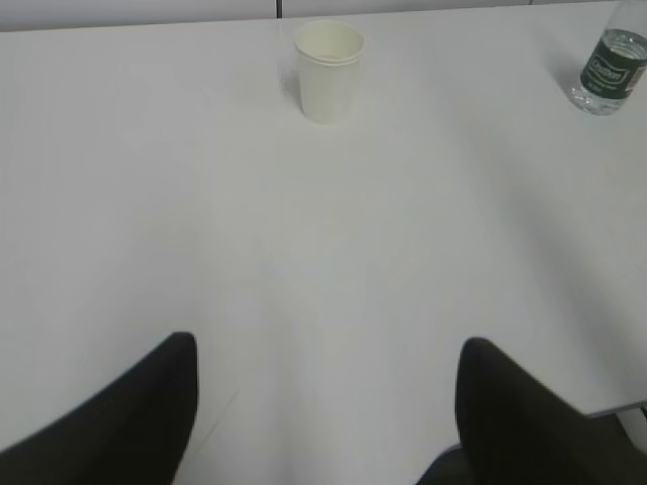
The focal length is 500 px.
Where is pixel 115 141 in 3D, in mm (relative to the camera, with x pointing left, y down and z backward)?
(209, -85, -504)

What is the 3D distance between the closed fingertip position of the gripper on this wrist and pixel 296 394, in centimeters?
24.2

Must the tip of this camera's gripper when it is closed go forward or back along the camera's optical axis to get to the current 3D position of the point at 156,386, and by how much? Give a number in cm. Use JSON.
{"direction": "back", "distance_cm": 2.7}

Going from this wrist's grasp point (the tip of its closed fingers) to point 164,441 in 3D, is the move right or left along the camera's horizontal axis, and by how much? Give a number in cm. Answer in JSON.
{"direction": "left", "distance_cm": 3.4}

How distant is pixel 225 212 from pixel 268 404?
0.181 meters

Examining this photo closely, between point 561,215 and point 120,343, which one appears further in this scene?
point 561,215

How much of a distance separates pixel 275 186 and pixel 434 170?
6.34 inches

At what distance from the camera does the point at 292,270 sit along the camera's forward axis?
0.414 metres

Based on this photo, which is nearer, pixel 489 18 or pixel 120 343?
pixel 120 343

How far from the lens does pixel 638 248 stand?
17.64 inches

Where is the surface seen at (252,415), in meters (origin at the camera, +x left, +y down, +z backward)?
(0.048, 0.127, -0.335)

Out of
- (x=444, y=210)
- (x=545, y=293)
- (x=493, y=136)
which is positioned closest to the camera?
(x=545, y=293)

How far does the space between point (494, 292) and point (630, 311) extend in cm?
10.7

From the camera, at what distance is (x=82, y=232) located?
0.428 m

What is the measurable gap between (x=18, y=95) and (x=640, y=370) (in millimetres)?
641

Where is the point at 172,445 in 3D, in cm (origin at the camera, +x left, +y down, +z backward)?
(3.1, 4.5, -10.2)

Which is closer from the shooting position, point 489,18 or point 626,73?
point 626,73

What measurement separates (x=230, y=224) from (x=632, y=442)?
0.344m

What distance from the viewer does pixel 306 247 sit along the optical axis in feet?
1.411

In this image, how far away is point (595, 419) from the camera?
0.349 m

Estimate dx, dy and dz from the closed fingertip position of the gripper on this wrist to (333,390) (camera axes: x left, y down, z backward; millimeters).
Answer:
(-4, 80, -229)

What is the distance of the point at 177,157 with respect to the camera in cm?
49.5

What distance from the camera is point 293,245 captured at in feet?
1.414

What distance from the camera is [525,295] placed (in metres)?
0.408

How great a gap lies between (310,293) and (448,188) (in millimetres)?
182

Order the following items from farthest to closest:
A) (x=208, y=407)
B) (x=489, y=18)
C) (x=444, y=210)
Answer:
(x=489, y=18) → (x=444, y=210) → (x=208, y=407)

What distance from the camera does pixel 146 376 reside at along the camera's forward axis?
94mm
